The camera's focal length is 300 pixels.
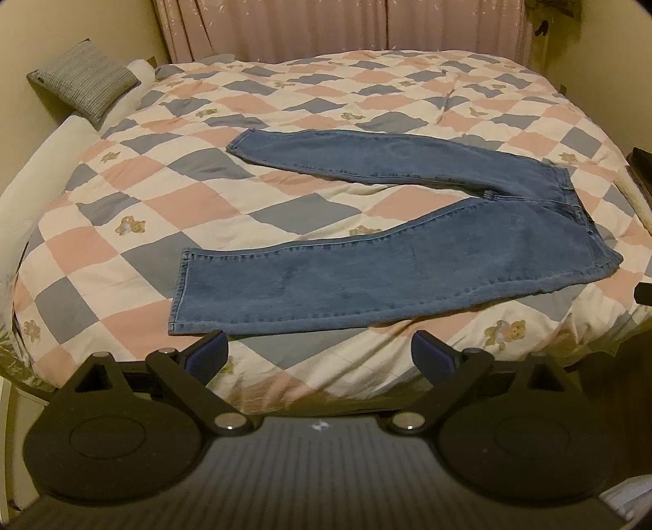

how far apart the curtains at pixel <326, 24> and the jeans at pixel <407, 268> ~1.843 meters
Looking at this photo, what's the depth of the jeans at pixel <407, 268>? ~0.510 meters
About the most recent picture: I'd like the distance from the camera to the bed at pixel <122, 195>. ~0.613 meters
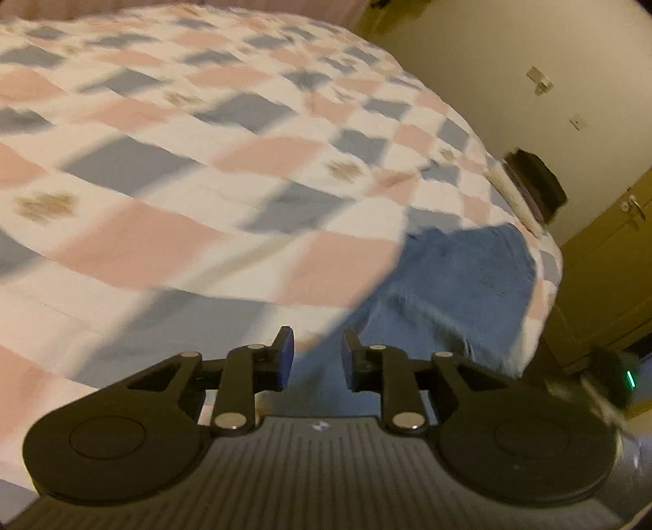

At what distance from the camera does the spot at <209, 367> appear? ~0.091 meters
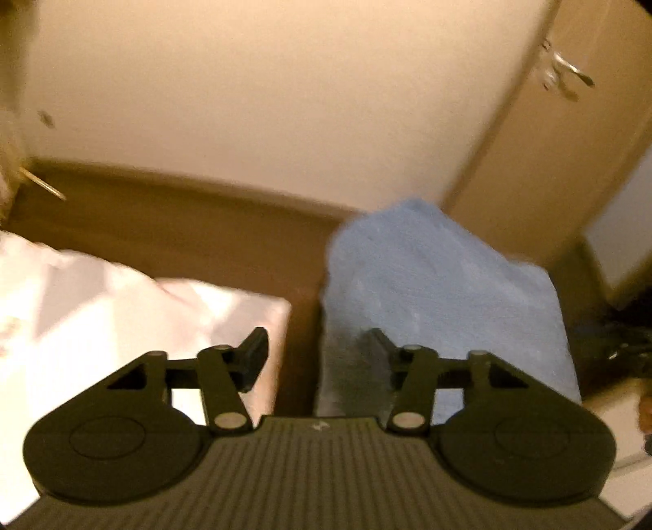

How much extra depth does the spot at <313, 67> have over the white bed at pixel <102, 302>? ~0.549 meters
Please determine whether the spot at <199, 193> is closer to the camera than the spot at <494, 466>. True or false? false
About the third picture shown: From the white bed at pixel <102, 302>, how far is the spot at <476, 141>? ~1.220 meters
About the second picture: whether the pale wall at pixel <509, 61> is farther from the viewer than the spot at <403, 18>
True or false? false
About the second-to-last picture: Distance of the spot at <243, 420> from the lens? ~0.061 meters
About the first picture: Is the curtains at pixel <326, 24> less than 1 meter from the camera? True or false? false
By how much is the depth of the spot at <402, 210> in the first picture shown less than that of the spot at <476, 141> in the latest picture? 0.398 meters
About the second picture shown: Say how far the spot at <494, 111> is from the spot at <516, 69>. ~0.356 meters
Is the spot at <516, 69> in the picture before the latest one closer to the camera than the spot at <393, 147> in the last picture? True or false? false
